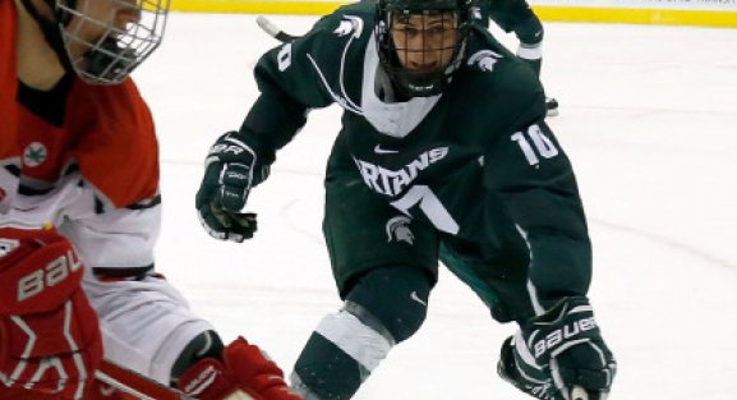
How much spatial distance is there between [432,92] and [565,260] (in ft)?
1.24

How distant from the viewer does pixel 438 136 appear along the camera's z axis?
2641mm

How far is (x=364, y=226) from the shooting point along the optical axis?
2.69 metres

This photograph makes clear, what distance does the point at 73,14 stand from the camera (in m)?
1.67

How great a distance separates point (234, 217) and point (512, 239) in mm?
519

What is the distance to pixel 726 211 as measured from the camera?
4.86 metres

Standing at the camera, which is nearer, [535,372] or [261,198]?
[535,372]

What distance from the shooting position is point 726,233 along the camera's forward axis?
4.54 m

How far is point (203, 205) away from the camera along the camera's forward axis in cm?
263

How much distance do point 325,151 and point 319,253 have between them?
1738 millimetres

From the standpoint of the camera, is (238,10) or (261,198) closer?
(261,198)

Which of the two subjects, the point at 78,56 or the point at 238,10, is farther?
the point at 238,10

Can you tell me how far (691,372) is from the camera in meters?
3.23

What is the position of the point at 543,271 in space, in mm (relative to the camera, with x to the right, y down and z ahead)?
(290, 119, 2434)

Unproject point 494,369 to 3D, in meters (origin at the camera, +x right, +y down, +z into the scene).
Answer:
(0.28, 0.37, 3.22)

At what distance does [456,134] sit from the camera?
8.63 ft

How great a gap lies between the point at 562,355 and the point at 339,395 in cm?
44

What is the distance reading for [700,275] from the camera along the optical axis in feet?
13.3

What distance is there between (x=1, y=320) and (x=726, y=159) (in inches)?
182

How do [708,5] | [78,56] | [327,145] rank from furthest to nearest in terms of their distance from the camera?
[708,5] → [327,145] → [78,56]

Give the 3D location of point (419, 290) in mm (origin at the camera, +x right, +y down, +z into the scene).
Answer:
(92, 164, 2648)

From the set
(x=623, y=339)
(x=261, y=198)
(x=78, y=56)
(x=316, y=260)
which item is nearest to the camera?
(x=78, y=56)

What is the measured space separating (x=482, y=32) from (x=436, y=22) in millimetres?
251
